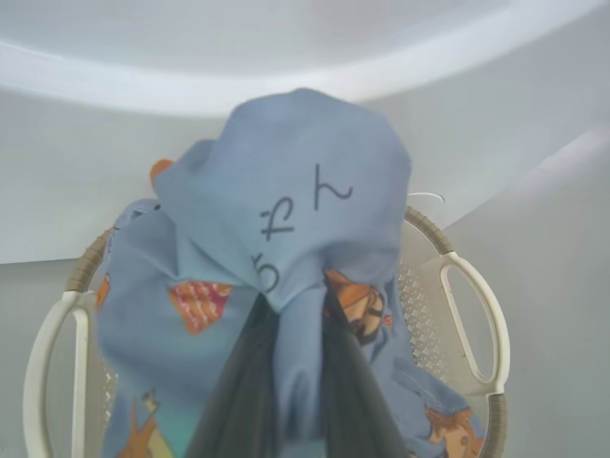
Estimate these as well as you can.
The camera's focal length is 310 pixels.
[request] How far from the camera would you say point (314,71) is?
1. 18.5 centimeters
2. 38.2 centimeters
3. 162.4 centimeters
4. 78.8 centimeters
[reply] 1.
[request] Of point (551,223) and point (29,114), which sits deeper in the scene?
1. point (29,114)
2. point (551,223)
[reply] 2.
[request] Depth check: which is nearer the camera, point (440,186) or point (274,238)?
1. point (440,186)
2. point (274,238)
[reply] 2.
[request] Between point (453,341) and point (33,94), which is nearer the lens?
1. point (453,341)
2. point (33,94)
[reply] 2.
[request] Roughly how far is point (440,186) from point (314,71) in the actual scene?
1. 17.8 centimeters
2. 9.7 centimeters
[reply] 1.
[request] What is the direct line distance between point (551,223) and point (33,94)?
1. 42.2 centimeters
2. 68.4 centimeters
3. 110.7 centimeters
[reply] 2.
